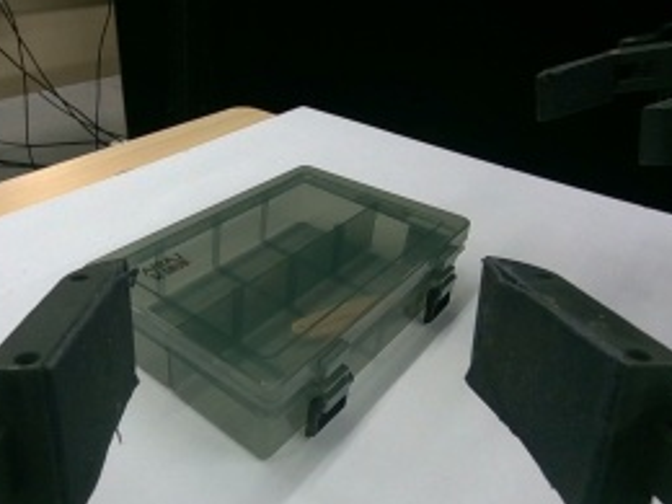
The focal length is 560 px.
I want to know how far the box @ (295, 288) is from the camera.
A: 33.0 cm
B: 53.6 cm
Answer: A: 33.0 cm
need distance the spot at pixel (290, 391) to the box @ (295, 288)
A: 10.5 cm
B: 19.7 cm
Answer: A: 10.5 cm
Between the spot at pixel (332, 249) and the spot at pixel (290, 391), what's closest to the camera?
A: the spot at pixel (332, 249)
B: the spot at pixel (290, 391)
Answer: B: the spot at pixel (290, 391)
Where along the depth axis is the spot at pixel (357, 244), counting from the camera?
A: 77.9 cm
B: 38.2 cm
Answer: B: 38.2 cm
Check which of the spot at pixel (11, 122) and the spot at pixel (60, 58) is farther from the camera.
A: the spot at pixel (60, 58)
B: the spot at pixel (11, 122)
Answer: B: the spot at pixel (11, 122)
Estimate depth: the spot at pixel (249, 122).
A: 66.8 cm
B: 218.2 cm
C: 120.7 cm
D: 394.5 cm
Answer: A: 66.8 cm
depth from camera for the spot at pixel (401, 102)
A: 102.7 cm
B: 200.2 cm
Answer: A: 102.7 cm
